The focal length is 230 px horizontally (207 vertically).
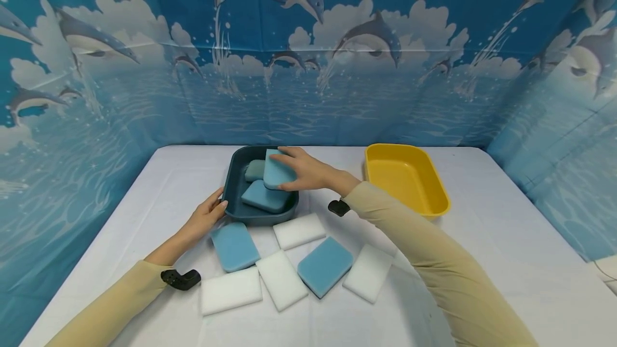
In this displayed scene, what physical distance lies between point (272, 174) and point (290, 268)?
0.667ft

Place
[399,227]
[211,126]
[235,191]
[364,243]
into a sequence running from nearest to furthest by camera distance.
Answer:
1. [399,227]
2. [364,243]
3. [235,191]
4. [211,126]

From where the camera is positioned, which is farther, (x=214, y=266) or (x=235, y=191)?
(x=235, y=191)

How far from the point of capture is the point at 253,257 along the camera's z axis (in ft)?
1.443

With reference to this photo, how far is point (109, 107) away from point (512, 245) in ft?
3.024

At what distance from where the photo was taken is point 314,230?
0.488 meters

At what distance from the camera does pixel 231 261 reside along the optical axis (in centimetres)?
43.0

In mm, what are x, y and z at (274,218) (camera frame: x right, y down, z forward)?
(-56, 111, 503)

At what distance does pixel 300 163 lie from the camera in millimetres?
435

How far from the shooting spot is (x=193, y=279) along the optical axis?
395 mm

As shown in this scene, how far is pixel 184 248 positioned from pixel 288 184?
221mm

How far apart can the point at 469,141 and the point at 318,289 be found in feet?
2.191

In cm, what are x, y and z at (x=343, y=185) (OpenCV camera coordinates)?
(7.5, 2.4, 39.6)

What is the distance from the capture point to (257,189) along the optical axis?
1.773 ft

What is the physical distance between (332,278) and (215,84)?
1.721 ft

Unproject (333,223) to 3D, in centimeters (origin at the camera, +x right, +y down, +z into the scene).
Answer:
(7.6, 12.7, 51.7)

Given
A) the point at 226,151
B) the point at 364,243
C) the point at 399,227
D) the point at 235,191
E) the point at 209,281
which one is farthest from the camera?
the point at 226,151

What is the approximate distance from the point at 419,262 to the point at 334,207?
6.83 inches

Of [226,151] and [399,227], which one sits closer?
[399,227]

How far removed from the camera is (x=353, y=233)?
492 mm

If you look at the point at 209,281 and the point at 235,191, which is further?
the point at 235,191

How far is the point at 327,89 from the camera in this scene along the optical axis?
0.555 meters

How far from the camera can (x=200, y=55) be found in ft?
1.617
